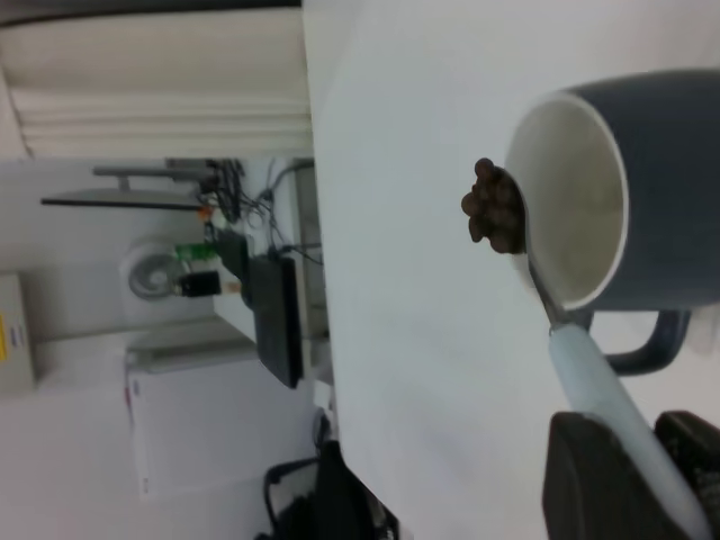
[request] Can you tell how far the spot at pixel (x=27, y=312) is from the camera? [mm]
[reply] Somewhere near 2735 mm.
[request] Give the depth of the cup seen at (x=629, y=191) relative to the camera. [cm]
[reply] 21.1 cm from the camera.
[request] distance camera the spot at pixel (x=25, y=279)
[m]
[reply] I'd estimate 2.715 m.
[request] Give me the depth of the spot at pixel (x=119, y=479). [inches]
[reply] Somewhere near 115.6 in.
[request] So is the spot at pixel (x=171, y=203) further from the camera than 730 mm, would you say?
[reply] yes
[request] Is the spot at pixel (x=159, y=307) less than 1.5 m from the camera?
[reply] no
